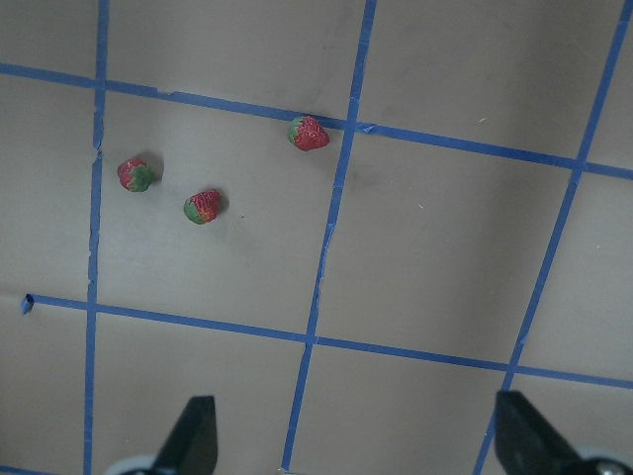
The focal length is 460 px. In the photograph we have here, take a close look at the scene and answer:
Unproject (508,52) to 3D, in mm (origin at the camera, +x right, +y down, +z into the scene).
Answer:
(180, -175, 431)

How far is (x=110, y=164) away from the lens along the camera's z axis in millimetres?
458

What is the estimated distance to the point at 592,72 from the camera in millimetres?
436

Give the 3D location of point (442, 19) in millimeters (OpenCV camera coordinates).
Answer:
(115, -203, 423)

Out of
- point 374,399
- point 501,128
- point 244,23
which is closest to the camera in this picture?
point 244,23

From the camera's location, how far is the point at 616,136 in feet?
1.485

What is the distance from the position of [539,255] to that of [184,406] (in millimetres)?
432

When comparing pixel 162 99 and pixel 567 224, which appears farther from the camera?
pixel 567 224

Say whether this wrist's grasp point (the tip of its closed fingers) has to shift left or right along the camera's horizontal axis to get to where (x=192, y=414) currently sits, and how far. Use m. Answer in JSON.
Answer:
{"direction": "left", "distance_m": 0.048}

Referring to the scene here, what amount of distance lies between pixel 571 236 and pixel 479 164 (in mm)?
128

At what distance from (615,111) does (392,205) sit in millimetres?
234

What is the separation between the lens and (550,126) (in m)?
0.450

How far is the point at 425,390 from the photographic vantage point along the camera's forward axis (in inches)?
20.93

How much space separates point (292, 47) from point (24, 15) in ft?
0.815

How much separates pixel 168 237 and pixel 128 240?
0.140ft

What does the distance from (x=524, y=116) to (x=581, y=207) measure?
11.4 centimetres

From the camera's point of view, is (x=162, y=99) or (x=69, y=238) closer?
(x=162, y=99)

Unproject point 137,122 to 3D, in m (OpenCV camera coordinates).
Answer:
(-0.175, -0.114, 0.447)

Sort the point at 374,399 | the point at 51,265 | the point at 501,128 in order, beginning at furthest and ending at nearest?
1. the point at 374,399
2. the point at 51,265
3. the point at 501,128

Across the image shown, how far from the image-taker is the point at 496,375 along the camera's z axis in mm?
527

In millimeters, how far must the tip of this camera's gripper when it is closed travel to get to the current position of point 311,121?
313

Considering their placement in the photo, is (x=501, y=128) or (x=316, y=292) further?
(x=316, y=292)

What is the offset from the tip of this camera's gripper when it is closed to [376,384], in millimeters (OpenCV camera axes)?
(55, 109, 369)

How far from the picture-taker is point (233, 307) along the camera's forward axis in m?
0.502

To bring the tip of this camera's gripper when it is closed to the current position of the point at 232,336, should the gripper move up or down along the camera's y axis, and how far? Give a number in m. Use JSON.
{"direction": "down", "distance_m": 0.051}

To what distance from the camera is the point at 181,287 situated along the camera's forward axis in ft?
1.624

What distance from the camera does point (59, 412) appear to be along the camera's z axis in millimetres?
537
